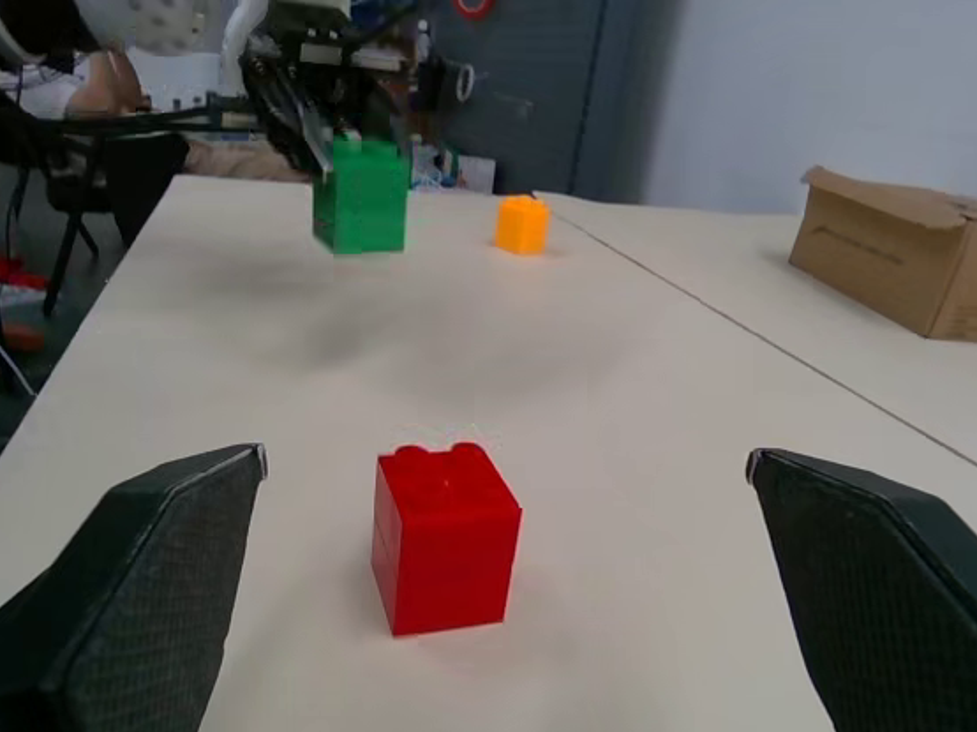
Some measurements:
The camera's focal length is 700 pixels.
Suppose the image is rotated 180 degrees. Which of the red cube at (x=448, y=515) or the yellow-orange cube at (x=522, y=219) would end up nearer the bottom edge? The yellow-orange cube
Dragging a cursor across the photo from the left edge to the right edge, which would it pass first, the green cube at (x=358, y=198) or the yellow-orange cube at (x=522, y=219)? The green cube
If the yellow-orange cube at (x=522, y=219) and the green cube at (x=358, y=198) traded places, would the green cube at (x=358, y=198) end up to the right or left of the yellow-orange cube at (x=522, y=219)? Right
